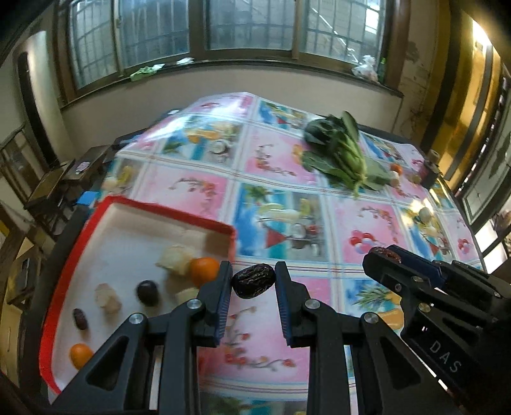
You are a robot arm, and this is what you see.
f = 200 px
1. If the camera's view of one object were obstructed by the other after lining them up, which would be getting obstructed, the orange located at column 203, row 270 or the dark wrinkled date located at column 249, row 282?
The orange
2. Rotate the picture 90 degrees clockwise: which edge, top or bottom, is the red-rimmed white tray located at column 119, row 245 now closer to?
Top
